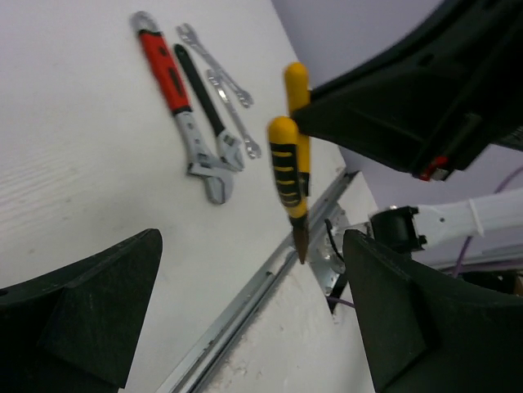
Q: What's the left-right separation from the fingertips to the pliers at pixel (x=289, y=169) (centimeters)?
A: 1.8 cm right
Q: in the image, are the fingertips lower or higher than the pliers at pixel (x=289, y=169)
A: lower
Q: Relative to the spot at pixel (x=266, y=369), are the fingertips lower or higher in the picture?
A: higher
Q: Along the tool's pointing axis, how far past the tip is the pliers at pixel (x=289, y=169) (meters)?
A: 0.028 m
